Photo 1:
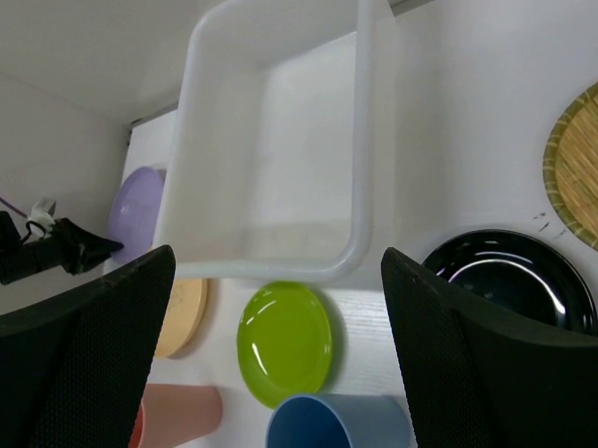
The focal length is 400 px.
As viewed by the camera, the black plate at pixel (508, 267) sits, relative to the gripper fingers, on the right.
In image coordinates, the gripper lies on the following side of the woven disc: left.
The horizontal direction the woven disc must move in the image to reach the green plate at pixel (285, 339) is left.
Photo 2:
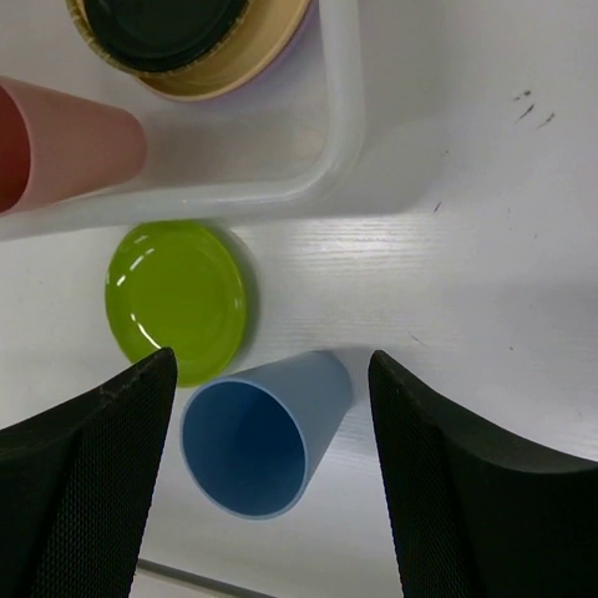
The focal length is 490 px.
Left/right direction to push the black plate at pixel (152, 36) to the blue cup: right.
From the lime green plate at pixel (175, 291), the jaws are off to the right as seen in the photo.
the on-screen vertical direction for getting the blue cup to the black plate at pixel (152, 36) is up
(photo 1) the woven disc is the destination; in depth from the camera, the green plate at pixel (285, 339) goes closer
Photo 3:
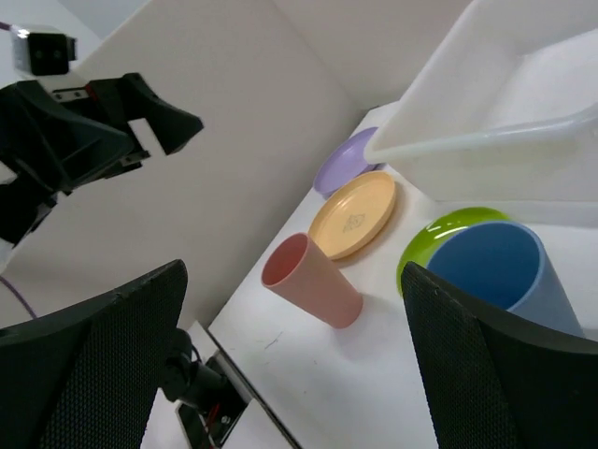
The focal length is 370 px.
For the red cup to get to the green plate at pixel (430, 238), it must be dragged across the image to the right.
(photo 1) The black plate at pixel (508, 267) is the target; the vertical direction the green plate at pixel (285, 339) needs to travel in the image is up.
